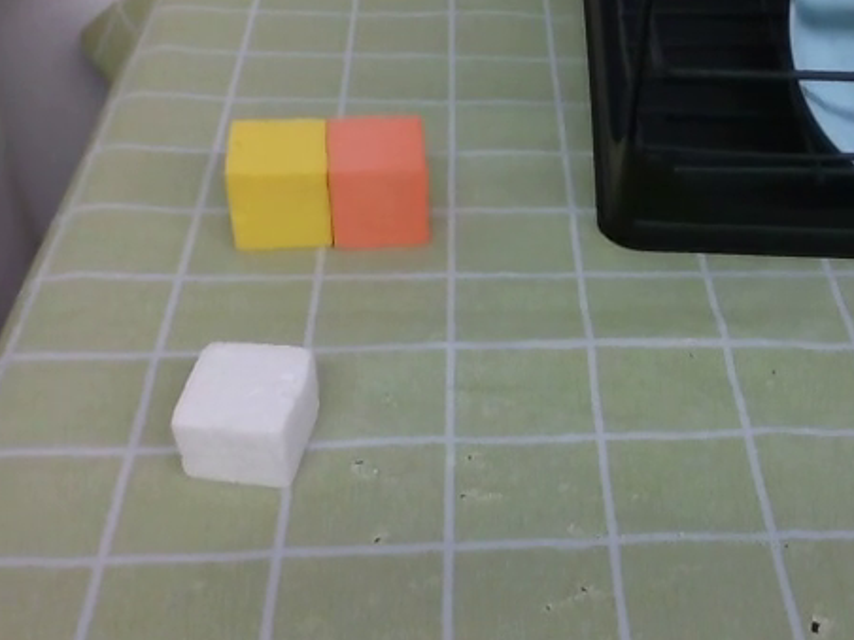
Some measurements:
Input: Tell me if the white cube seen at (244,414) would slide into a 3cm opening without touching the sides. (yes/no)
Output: No.
